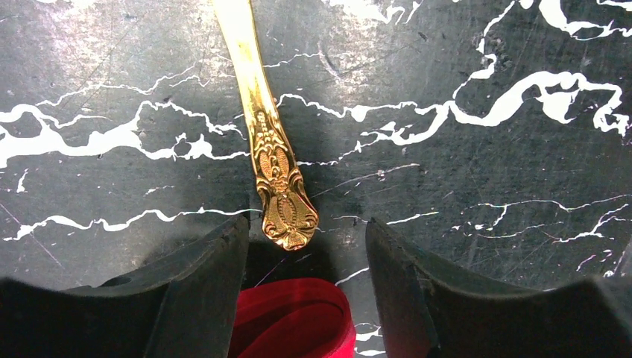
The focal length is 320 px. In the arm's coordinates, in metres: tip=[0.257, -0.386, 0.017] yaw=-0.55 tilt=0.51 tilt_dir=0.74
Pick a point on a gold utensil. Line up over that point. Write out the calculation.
Gold utensil: pixel (291, 215)
Where the gripper would land: (305, 220)
Offset right in the image ≈ -0.007 m
Offset up in the image ≈ 0.003 m
Image right, in the arm's axes = (cos(yaw), sin(yaw)) = (cos(-0.55), sin(-0.55)) = (0.853, -0.523)
Image up, in the arm's axes = (-sin(yaw), cos(yaw)) = (0.523, 0.853)
Move = offset right · image right + offset up · image up = -0.007 · (0.853, -0.523) + 0.003 · (0.523, 0.853) = (-0.004, 0.006) m
Target = tip + move = (0.257, -0.386) + (-0.004, 0.006) = (0.253, -0.380) m
Distance to move = √((-0.004)² + 0.006²) = 0.007 m
Lined up to begin with (within 0.02 m)? 0.007 < 0.02, so yes
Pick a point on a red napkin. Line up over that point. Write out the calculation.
Red napkin: pixel (293, 320)
Where the gripper would land: (305, 220)
Offset right in the image ≈ -0.007 m
Offset up in the image ≈ -0.055 m
Image right, in the arm's axes = (cos(yaw), sin(yaw)) = (cos(-0.55), sin(-0.55)) = (0.853, -0.523)
Image up, in the arm's axes = (-sin(yaw), cos(yaw)) = (0.523, 0.853)
Move = offset right · image right + offset up · image up = -0.007 · (0.853, -0.523) + (-0.055) · (0.523, 0.853) = (-0.035, -0.043) m
Target = tip + move = (0.257, -0.386) + (-0.035, -0.043) = (0.222, -0.429) m
Distance to move = √((-0.035)² + (-0.043)²) = 0.055 m
Lined up to begin with (within 0.02 m)? 0.055 ≥ 0.02, so no
